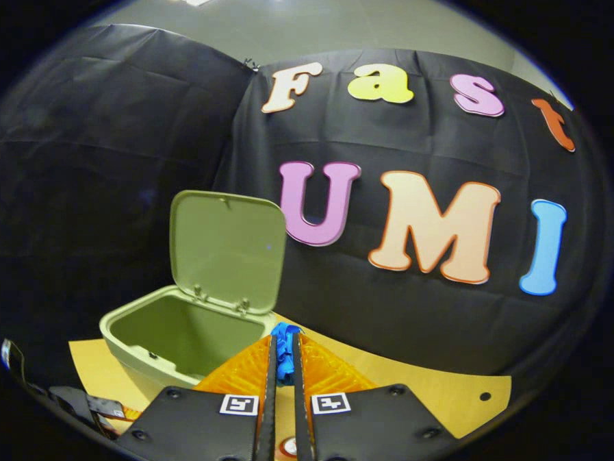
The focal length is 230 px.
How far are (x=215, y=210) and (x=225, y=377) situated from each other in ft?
0.836

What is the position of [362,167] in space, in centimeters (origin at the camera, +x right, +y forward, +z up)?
(17.2, 62.5, 21.8)

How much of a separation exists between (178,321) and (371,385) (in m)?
0.387

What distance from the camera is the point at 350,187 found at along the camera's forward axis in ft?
2.117

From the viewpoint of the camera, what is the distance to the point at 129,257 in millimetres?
597

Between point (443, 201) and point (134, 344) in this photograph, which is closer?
point (134, 344)

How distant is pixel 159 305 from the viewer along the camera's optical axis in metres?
0.272

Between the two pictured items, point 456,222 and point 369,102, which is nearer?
point 456,222

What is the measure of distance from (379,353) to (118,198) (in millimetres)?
1072

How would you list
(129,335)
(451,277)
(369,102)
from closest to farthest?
1. (129,335)
2. (451,277)
3. (369,102)

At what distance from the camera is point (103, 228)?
0.512 meters

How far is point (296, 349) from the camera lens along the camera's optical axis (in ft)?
0.359

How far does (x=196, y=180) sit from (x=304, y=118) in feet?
1.772

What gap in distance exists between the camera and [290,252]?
75.9 cm

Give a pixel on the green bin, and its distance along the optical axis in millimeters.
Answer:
(168,340), 291 millimeters

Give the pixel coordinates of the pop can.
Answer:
(289,448)

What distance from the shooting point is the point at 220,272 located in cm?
30.9

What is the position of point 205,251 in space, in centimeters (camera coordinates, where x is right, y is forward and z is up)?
(-15.3, 30.2, -3.6)

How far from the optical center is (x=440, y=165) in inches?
19.55
